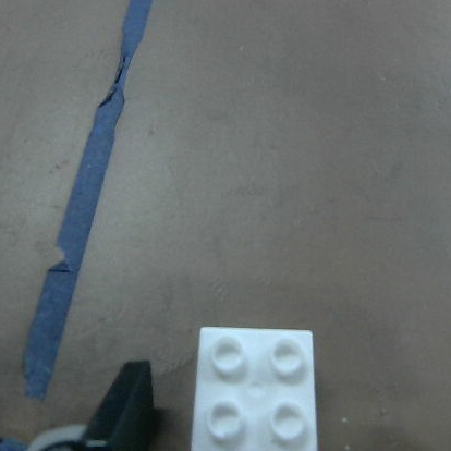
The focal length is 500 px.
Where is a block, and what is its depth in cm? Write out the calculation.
Location: (255, 379)
Edge pixels: (196, 389), (314, 389)
Size in pixels = 314 − 196 = 118 px
Physical size ≈ 3.1 cm
Depth = focal length × physical size ÷ size in pixels = 500 × 3.1 ÷ 118 = 13.1 cm
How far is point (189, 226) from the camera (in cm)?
17.7
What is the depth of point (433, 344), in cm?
16.2
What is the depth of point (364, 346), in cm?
16.0
